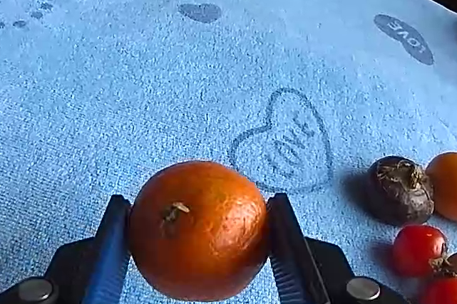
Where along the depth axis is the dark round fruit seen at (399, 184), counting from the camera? 19.9 centimeters
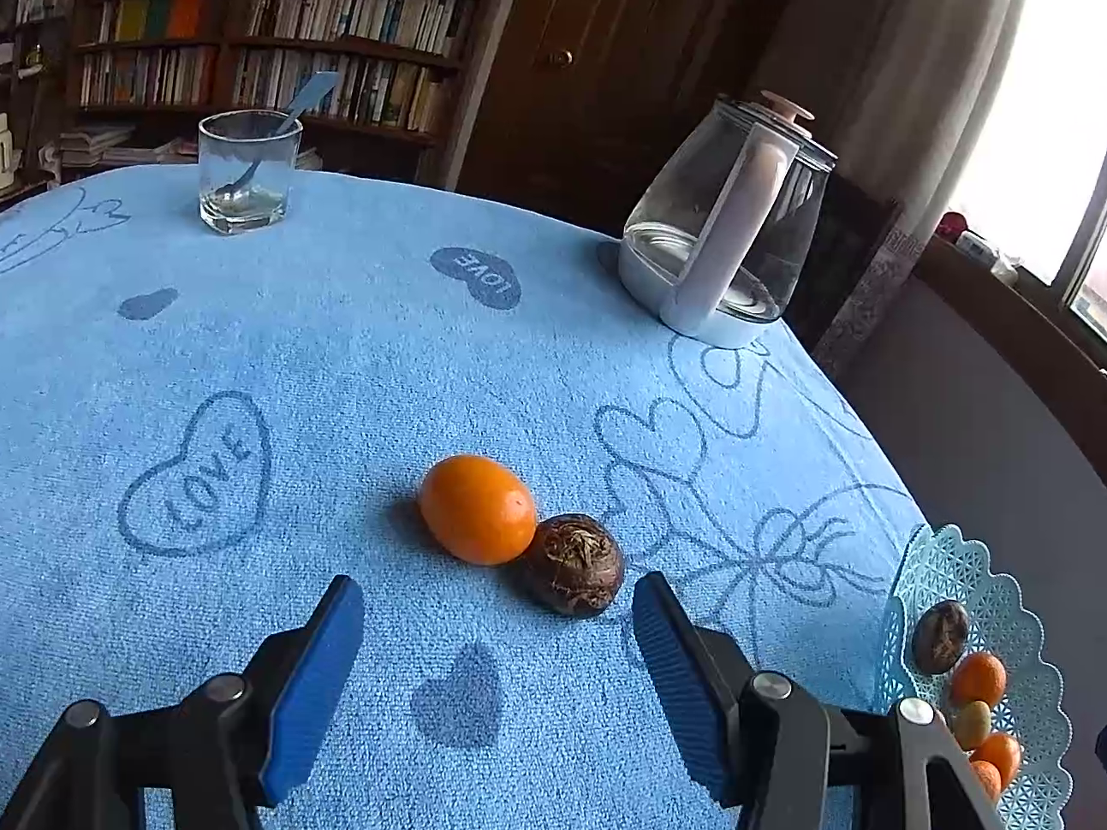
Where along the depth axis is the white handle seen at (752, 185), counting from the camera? 25.7 centimeters
